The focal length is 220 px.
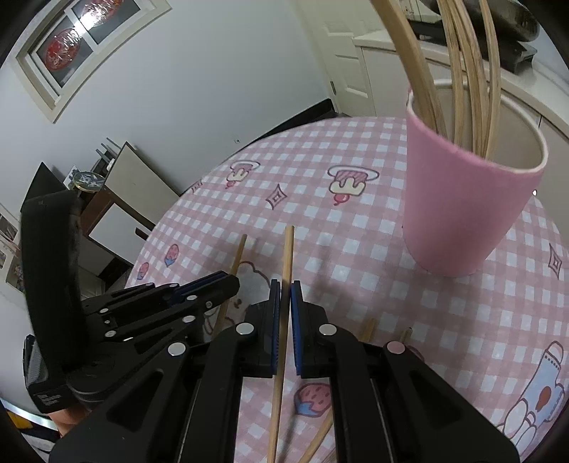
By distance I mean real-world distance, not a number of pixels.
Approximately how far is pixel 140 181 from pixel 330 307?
3.999 ft

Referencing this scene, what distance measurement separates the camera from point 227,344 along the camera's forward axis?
0.069 meters

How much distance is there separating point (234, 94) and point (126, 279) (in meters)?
1.673

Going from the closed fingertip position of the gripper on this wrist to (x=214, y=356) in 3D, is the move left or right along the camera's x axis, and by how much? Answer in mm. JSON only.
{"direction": "left", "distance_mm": 24}

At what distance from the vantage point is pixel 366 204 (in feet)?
0.599

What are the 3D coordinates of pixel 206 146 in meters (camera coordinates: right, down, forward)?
(-0.524, -0.586, 1.366)

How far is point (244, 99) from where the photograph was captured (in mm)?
1238

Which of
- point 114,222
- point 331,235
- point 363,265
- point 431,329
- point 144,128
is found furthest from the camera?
point 144,128

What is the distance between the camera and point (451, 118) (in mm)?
87

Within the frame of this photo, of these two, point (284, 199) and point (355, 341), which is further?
point (284, 199)

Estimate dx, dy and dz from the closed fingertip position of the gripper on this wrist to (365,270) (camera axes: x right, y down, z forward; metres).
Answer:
(0.060, -0.008, 0.025)

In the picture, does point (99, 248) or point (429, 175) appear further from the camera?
point (99, 248)

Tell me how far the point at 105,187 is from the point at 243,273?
881mm

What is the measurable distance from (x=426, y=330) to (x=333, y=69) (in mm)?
1540

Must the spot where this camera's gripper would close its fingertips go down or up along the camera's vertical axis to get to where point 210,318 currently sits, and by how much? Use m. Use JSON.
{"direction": "down", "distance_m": 0.043}

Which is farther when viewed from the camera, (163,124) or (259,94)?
(259,94)

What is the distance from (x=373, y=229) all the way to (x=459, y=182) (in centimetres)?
10.7

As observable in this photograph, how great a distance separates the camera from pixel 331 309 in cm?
15.0

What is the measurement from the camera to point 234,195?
0.263 m

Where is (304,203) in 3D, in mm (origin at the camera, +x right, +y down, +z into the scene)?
(21, -28, 212)

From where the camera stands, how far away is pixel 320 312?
95mm

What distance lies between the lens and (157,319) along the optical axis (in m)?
0.104

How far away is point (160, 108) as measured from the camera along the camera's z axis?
1047 millimetres

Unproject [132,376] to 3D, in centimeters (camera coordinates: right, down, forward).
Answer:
(-4.9, 4.7, 4.7)

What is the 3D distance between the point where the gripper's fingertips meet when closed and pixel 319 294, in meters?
0.042

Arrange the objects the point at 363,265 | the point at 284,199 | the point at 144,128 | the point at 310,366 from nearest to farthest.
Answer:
1. the point at 310,366
2. the point at 363,265
3. the point at 284,199
4. the point at 144,128

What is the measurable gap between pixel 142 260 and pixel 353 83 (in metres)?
1.416
